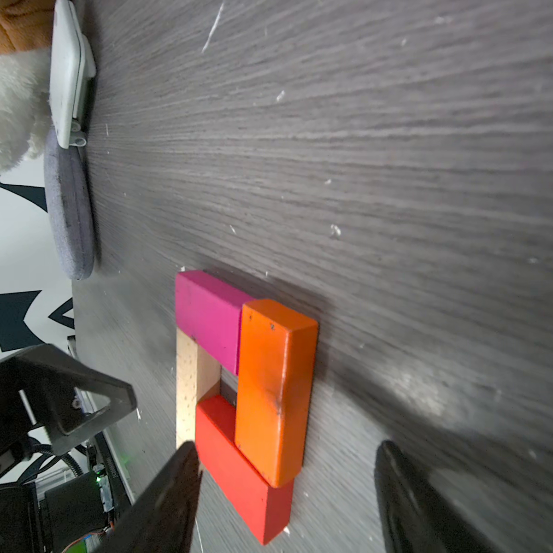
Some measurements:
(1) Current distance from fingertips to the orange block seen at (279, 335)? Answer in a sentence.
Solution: The orange block seen at (279, 335) sits 3.5cm from the gripper's fingertips.
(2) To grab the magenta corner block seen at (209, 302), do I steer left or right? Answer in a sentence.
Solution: The lateral correction needed for the magenta corner block seen at (209, 302) is to the left.
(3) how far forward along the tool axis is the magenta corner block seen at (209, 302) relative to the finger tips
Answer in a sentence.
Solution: Counting only the direction the gripper points, the magenta corner block seen at (209, 302) is ahead of the jaw tips by 5.7cm.
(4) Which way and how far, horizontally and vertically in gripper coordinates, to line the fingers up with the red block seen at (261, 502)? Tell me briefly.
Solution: It's 1.3cm left and 4.1cm down.
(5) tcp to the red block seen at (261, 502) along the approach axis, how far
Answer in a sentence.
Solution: The along-axis distance from the fingertips to the red block seen at (261, 502) works out to 1.0cm.
